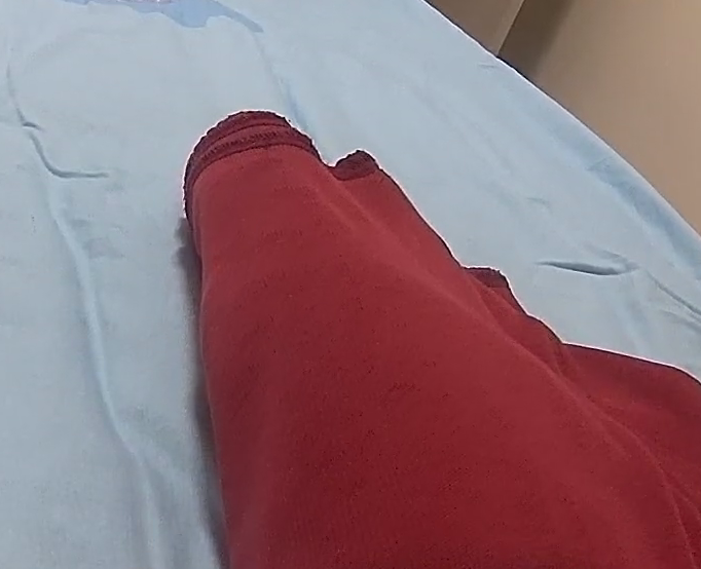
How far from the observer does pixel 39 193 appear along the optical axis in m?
0.318

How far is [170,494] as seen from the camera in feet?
0.671

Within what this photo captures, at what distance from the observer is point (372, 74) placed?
0.737 meters

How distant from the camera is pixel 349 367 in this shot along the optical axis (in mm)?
177

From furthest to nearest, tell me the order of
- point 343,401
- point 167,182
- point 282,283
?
1. point 167,182
2. point 282,283
3. point 343,401

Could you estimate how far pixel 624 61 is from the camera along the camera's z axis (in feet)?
7.227

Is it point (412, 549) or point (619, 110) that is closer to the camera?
point (412, 549)

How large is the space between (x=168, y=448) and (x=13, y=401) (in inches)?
1.91

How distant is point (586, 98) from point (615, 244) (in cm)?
190.8

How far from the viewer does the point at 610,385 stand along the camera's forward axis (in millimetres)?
335

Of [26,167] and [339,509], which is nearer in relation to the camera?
[339,509]

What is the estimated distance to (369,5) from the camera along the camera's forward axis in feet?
3.672

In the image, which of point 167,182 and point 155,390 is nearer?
point 155,390

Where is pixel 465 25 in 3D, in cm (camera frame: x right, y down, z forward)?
(36.9, -84.0, 236.2)

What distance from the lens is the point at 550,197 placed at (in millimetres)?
615

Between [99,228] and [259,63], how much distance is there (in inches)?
14.32

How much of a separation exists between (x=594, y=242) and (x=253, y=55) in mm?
325

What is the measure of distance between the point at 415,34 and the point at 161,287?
821 mm

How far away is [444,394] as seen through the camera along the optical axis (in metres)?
0.171

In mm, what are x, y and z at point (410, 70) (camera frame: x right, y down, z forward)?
(66, -233, 812)

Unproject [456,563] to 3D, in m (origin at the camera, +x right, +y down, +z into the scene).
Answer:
(0.021, 0.052, 0.138)

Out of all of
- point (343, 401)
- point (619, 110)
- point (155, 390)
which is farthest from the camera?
point (619, 110)

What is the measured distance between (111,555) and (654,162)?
2.099m
